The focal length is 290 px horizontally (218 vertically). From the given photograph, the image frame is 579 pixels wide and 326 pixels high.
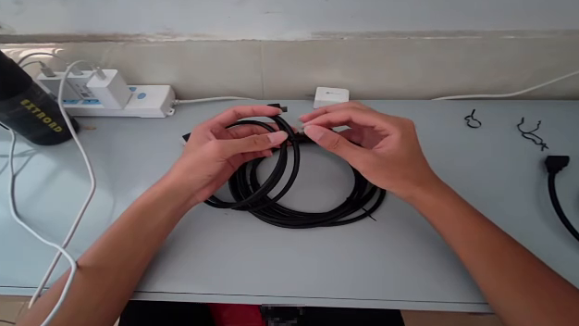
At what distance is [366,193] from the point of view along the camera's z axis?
0.36 m

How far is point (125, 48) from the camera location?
1.358ft

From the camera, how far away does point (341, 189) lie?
368 millimetres

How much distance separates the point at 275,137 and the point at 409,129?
0.13m

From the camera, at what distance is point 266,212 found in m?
0.35

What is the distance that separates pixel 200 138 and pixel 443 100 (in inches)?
16.07

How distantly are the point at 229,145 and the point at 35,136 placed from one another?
0.35 metres

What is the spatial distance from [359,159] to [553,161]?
1.019ft

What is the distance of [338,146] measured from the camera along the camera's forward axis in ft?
0.92

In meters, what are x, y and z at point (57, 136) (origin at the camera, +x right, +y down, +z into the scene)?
(-0.358, -0.054, 0.421)

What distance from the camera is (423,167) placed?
291 millimetres

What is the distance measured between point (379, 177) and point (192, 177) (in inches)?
6.98

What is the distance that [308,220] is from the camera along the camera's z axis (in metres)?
0.35

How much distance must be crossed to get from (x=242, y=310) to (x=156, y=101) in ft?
1.65

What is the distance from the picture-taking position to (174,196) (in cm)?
28.1

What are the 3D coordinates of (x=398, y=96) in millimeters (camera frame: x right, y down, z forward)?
(176, -145, 500)

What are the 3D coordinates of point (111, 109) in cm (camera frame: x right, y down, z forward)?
(-27.7, -11.1, 43.2)

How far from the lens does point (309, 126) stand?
0.955ft
